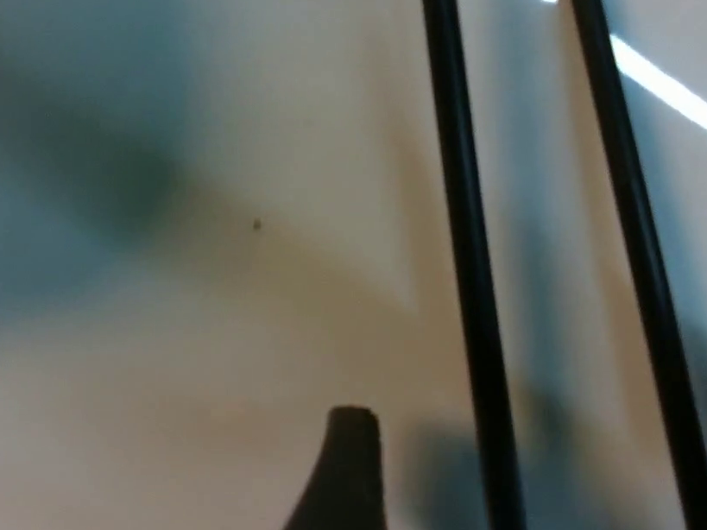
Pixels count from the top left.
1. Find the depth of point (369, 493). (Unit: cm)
9.1
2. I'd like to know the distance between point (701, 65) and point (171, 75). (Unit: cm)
7.7
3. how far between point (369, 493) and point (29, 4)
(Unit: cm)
8.1
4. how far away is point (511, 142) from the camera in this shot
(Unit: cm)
11.9
